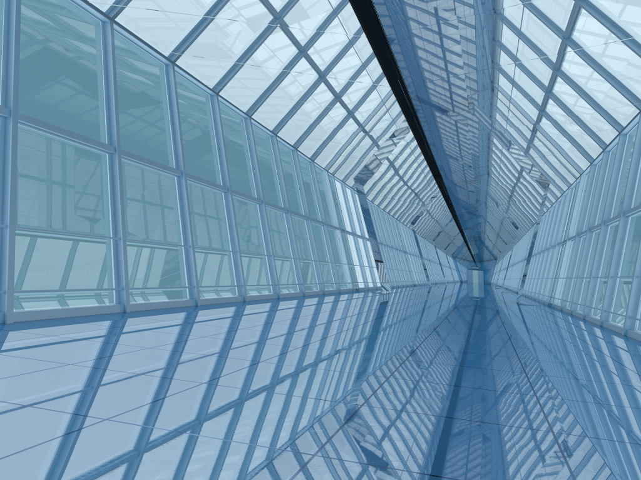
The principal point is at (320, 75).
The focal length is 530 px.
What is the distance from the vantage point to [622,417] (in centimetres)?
317

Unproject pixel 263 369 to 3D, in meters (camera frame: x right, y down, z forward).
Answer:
(-0.42, 2.17, 3.90)

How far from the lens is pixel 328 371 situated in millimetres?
3974

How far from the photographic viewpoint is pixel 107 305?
686cm

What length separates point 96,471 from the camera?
187 cm

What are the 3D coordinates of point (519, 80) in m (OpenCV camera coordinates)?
(3.36, 0.10, 8.96)

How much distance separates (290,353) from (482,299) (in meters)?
18.7

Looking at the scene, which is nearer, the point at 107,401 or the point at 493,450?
the point at 493,450

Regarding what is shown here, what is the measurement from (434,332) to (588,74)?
502 cm

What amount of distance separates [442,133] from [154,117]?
34864mm

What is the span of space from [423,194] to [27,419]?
1935 centimetres

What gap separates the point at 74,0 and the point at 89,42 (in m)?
43.7

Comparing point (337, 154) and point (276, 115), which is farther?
point (337, 154)

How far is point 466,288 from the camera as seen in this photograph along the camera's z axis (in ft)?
134

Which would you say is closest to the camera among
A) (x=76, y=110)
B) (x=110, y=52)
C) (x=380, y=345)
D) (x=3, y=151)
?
(x=380, y=345)

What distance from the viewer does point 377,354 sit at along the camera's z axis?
16.2ft

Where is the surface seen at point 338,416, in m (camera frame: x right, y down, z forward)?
(0.09, 1.79, 2.77)

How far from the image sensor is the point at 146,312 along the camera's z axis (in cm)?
733

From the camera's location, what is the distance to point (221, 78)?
11.0 meters

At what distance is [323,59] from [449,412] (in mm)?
5611

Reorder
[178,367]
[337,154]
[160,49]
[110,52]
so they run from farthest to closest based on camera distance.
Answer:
[337,154], [160,49], [110,52], [178,367]

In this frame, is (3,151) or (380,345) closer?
(380,345)

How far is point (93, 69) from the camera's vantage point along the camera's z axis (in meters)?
47.2
